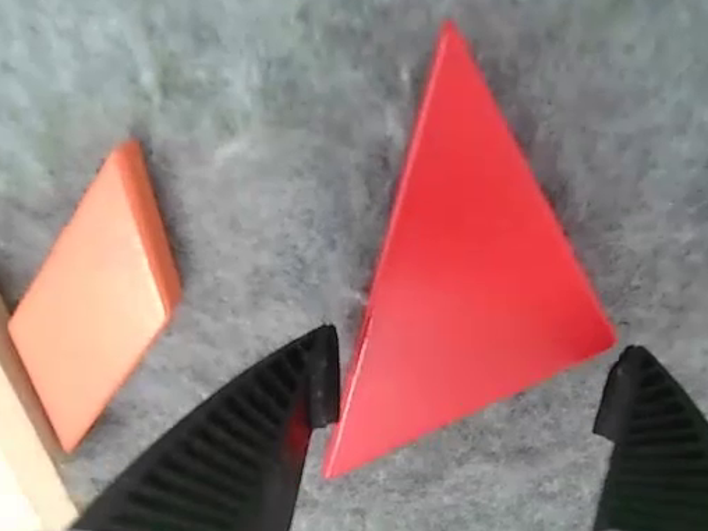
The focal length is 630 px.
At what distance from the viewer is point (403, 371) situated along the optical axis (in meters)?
0.12

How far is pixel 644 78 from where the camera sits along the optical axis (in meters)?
0.11

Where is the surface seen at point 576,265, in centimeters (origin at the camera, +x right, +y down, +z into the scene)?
(4.1, 0.0, 11.5)

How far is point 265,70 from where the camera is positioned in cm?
11.3

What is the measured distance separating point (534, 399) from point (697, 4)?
0.273ft

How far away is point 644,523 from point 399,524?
0.284ft

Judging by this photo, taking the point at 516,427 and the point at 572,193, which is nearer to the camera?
the point at 572,193

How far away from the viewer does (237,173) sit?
12.1 centimetres

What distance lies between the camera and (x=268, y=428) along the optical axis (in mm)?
98

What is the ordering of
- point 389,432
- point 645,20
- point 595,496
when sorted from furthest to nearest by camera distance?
point 595,496 → point 389,432 → point 645,20

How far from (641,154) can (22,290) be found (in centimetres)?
12.7

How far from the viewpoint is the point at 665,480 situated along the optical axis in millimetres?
87

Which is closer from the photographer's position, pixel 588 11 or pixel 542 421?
pixel 588 11

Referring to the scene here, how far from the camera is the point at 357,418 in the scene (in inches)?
4.99

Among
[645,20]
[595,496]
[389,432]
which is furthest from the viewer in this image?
[595,496]

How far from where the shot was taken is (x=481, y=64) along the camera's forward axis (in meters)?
0.11

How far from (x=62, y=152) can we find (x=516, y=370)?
0.315ft

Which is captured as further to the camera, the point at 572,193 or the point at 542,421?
the point at 542,421

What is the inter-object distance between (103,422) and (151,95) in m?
0.08

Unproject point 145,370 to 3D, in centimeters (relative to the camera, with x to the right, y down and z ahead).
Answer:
(-4.6, 2.3, 14.4)

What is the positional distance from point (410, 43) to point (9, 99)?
0.07 meters

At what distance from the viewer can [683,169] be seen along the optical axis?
0.372ft

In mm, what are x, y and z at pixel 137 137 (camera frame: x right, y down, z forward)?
(-41, -24, 120)
